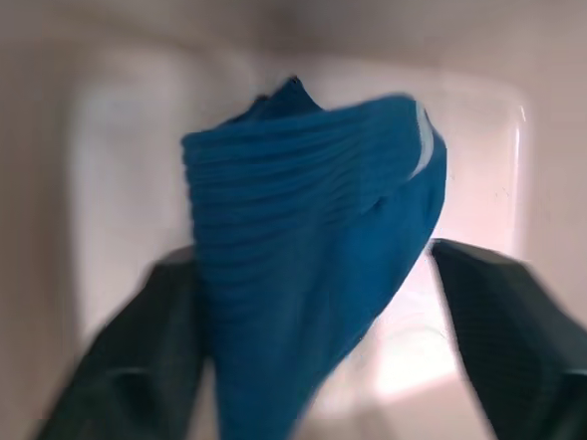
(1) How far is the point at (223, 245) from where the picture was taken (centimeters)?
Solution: 7.2 cm
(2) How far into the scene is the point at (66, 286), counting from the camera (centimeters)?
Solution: 12.3 cm
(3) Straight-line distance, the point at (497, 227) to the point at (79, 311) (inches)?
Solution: 7.3 in
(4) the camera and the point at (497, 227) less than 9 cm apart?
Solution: no
